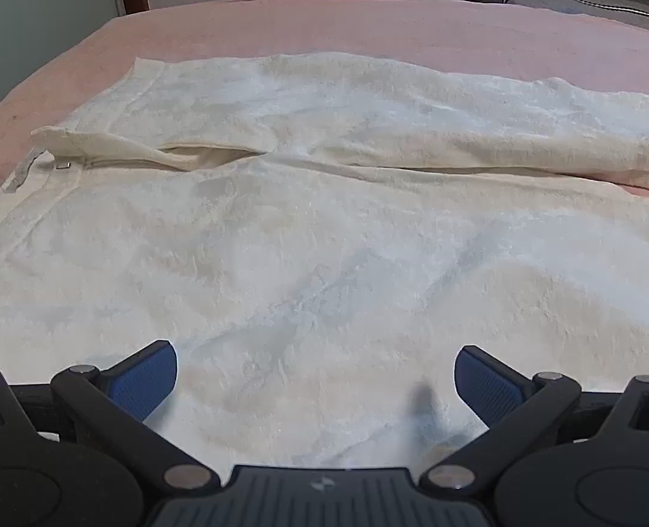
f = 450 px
The surface at column 349, row 92 is at a depth of 35.2 cm.
Of the surface at column 552, row 49 and the surface at column 281, row 460, the more distant from the viewpoint is the surface at column 552, row 49.
The surface at column 426, row 445 appears at a camera distance of 15.0 cm.
The straight-line distance between the surface at column 552, row 49 and the surface at column 245, row 37 is 37.4 cm.
Measured from the camera, the closer of the surface at column 61, row 248 and the surface at column 245, row 37 is the surface at column 61, row 248.
